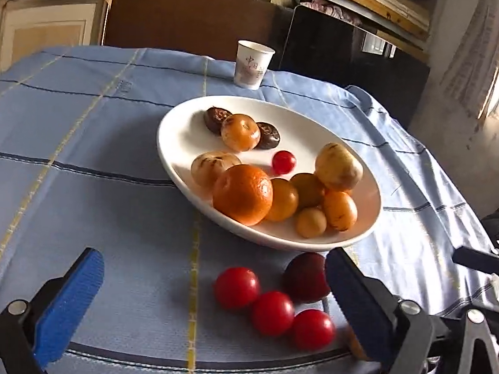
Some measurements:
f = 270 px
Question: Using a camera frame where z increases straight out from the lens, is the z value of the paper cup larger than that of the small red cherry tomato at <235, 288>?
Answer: Yes

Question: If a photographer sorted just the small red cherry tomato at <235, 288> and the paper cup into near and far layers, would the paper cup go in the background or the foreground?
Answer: The background

